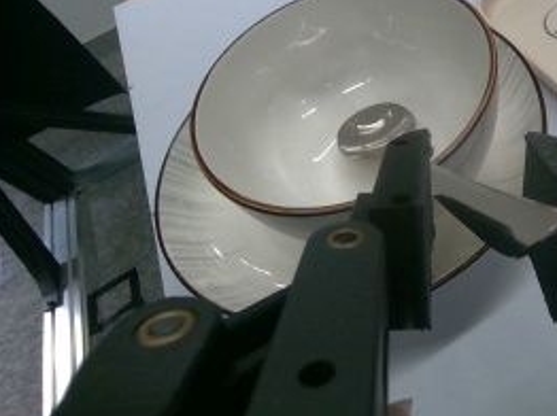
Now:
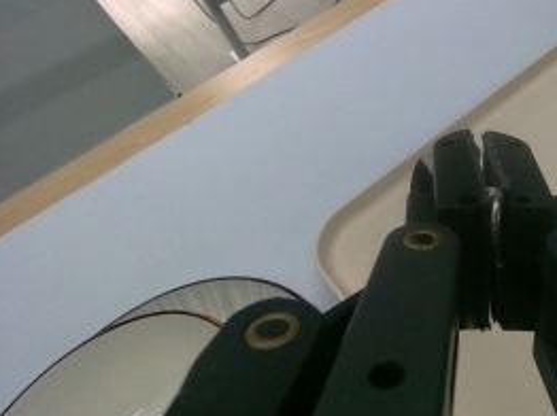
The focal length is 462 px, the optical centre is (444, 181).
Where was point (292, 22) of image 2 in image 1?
out of view
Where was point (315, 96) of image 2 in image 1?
out of view
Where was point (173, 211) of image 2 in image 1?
out of view
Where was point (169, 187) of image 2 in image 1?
out of view
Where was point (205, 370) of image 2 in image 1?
on the gripper
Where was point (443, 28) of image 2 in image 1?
out of view
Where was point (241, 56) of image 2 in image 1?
out of view
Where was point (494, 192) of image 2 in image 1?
on the gripper
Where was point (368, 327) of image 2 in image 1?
on the gripper
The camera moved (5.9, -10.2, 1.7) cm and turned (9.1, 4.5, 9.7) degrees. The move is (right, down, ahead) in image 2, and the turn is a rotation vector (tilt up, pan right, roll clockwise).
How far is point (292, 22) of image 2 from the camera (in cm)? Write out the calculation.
Match in image 1: out of view, so can't triangulate
Estimated depth ≈ 201.7 cm
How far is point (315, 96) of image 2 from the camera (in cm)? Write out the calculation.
Match in image 1: out of view, so can't triangulate
Estimated depth ≈ 39.9 cm
